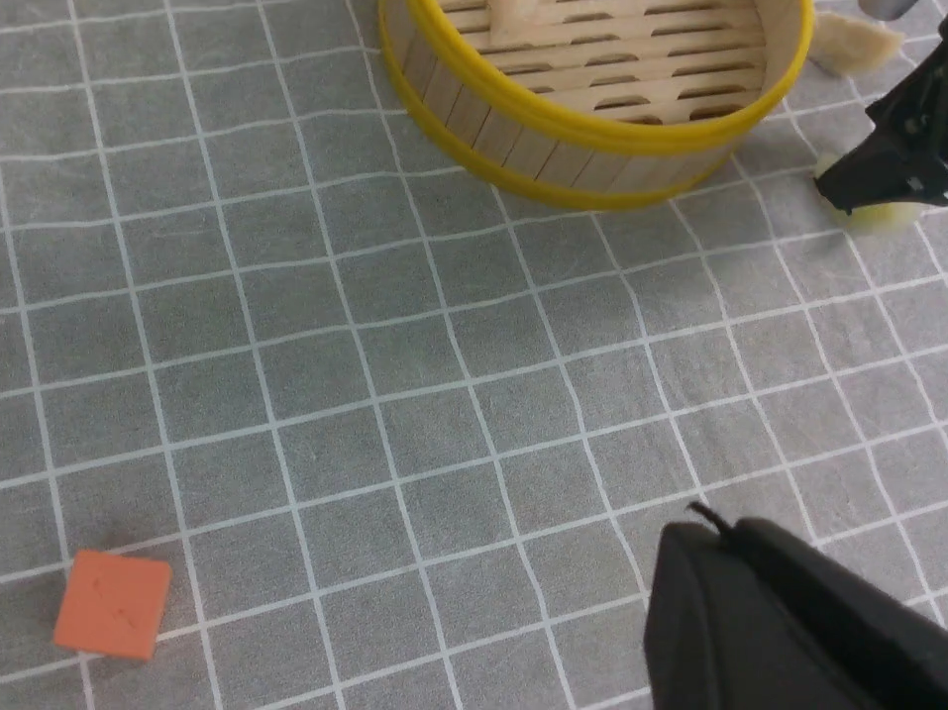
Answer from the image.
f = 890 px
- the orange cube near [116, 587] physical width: 1.5 inches
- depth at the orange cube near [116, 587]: 13.6 inches
